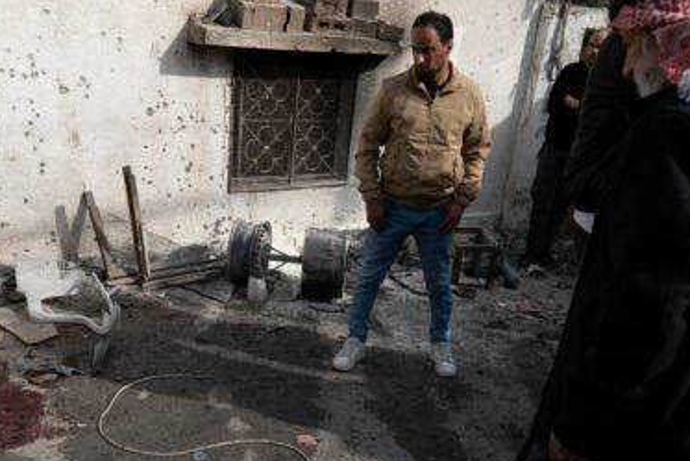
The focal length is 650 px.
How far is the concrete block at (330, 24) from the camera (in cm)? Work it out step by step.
Edge pixels: (305, 23), (348, 26)
True size ≈ 36.8 cm
Size in pixels = √((348 - 305)² + (26 - 23)²) = 43 px
Depth = focal length · true size / size in pixels = 650 · 36.8 / 43 = 556.3 cm
